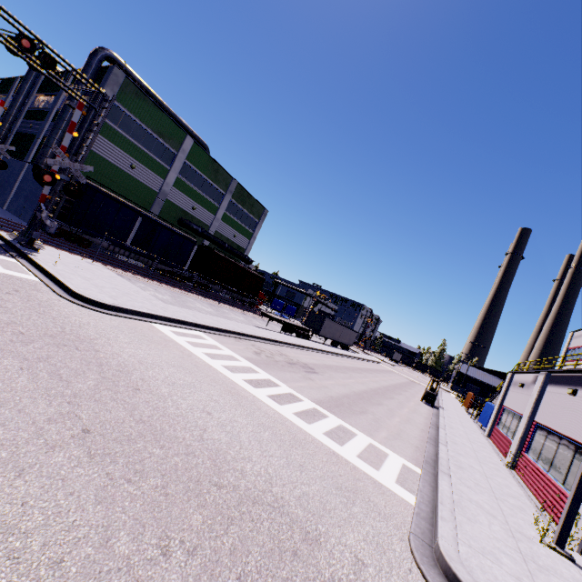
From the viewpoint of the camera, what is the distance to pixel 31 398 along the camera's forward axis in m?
4.42

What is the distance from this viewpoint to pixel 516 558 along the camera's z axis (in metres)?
5.55

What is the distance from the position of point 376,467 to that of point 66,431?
6911mm

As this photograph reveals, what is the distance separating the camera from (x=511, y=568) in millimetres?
5137

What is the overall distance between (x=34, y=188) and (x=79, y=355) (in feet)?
92.9

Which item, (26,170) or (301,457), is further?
(26,170)

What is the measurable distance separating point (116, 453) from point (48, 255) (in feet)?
48.9

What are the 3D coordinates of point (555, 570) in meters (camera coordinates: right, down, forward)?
(5.24, 5.54, 5.77)

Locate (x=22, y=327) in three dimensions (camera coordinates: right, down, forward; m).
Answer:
(-6.02, 0.83, 6.52)

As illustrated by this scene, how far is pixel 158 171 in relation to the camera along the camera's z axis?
2997 cm

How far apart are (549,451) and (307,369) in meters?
10.8

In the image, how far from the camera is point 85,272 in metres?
14.7

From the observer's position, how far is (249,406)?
7797mm

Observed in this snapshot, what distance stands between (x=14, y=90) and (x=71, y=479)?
2090 inches

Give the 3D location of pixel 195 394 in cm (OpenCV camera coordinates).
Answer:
(-234, 251, 709)

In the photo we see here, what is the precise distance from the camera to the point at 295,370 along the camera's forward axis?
1506cm

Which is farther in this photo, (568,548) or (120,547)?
(568,548)

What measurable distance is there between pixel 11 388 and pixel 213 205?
35.2 m

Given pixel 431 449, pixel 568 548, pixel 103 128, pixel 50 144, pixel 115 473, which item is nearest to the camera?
pixel 115 473

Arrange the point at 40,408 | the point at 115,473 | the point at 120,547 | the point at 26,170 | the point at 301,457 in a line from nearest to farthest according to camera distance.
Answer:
the point at 120,547
the point at 115,473
the point at 40,408
the point at 301,457
the point at 26,170

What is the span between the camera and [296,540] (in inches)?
157

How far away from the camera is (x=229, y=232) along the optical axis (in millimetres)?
40688

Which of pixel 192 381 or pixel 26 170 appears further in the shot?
pixel 26 170
